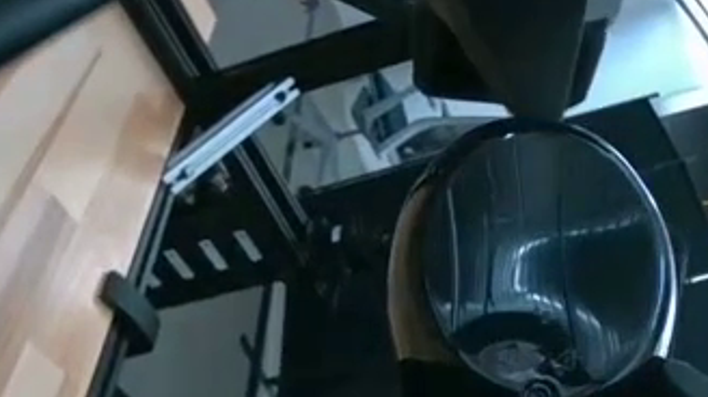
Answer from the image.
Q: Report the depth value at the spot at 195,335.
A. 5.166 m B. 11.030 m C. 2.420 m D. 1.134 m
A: C. 2.420 m
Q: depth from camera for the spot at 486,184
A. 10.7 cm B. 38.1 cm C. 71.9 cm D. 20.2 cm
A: A. 10.7 cm
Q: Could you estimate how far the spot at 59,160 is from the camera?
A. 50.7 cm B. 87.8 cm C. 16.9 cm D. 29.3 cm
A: A. 50.7 cm
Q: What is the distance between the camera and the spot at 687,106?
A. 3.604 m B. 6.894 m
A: A. 3.604 m
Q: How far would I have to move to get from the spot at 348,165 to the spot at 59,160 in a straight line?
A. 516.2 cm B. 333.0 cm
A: B. 333.0 cm
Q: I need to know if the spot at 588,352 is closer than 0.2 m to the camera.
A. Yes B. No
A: A. Yes
